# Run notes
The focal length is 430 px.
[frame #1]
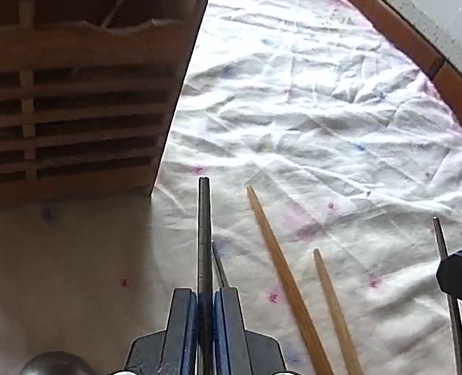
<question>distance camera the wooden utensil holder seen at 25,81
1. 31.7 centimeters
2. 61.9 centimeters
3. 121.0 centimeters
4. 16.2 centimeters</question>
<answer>4</answer>
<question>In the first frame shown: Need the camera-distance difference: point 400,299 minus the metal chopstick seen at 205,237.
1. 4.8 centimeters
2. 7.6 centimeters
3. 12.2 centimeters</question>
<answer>3</answer>
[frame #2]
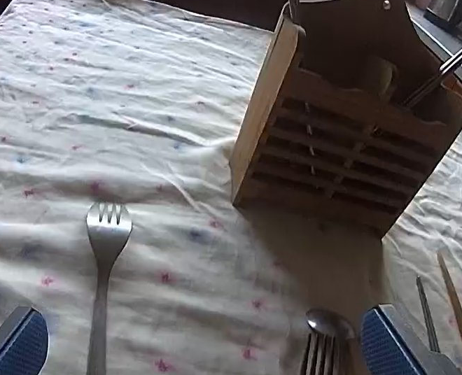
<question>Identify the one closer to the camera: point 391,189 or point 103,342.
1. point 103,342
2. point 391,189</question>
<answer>1</answer>
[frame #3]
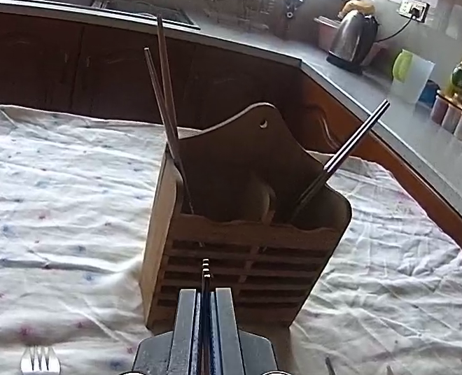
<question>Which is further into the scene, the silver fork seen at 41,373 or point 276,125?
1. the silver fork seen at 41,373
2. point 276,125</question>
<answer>2</answer>
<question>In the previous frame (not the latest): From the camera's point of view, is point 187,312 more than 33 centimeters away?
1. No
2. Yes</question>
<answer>1</answer>
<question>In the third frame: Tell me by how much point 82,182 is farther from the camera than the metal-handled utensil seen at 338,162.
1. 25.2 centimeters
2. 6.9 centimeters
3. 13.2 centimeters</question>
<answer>3</answer>
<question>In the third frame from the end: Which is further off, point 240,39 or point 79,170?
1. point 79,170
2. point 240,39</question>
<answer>2</answer>
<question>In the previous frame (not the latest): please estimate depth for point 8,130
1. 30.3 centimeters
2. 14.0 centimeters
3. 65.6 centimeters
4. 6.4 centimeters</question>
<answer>1</answer>
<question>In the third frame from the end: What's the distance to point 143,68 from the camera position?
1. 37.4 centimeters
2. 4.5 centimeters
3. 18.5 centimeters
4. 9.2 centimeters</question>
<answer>3</answer>
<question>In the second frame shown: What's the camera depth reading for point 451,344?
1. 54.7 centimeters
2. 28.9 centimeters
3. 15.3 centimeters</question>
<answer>2</answer>
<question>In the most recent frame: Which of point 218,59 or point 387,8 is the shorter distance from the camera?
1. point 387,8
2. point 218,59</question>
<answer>2</answer>
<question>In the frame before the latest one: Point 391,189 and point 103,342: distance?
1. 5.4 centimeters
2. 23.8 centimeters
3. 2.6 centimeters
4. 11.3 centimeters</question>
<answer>2</answer>
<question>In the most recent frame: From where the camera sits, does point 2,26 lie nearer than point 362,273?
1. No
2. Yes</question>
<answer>1</answer>
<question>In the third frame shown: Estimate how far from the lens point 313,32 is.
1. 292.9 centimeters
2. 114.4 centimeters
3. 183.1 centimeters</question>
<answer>3</answer>
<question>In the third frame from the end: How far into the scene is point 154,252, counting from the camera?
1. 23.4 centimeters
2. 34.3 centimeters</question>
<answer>1</answer>
